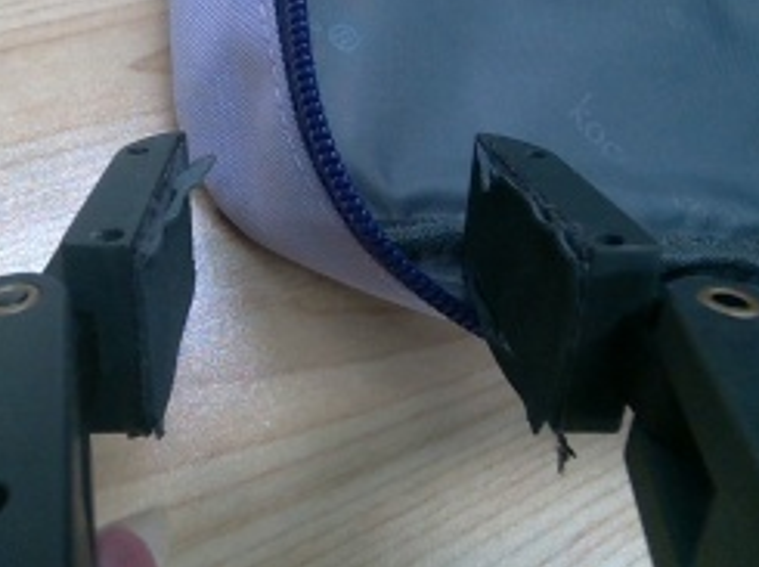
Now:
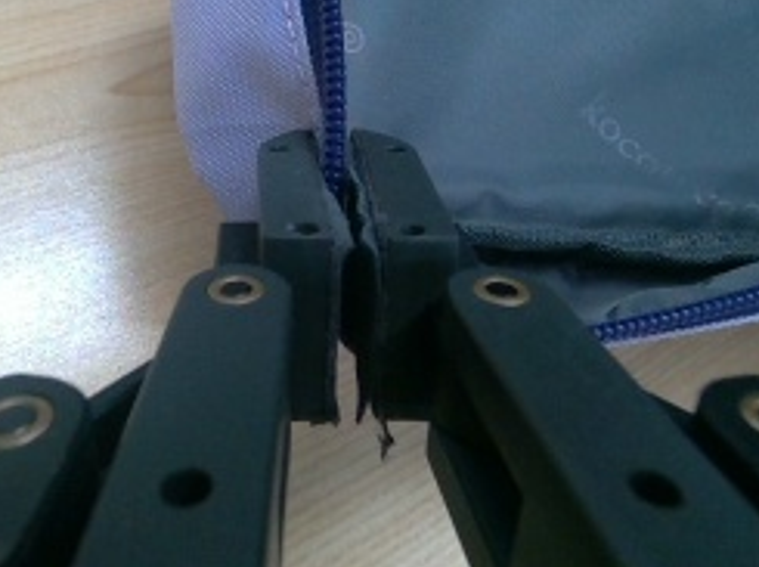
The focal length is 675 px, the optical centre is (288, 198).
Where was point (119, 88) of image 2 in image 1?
[143, 64]
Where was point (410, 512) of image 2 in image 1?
out of view
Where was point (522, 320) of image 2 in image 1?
on the gripper
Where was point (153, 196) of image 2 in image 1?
hidden
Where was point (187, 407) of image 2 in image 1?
on the gripper
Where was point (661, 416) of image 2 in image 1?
on the gripper
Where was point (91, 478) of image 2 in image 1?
on the gripper
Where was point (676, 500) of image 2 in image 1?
on the gripper
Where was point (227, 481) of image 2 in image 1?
on the gripper
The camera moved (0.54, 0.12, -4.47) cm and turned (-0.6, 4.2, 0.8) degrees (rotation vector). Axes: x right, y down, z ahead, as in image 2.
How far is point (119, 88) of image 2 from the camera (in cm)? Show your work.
Same point in image 1: (143, 64)
Lens distortion: small
Corrected for the turn = (143, 64) rotated by (0.6, -4.2, -0.8) degrees = (88, 56)
Parallax in y = 56 - 88 = -32 px
Pixels from centre = 56 - 198 = -142 px
Depth = (focal length * move down - pixels from centre * move ahead) / parallax = (675 * 0.12 - (-142) * (-4.47)) / (-32) = (81 - 634.74) / (-32) = -553.74 / (-32) = 17.3 cm
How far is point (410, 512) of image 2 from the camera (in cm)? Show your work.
Same point in image 1: out of view, so can't triangulate
Estimated depth ≈ 15.9 cm
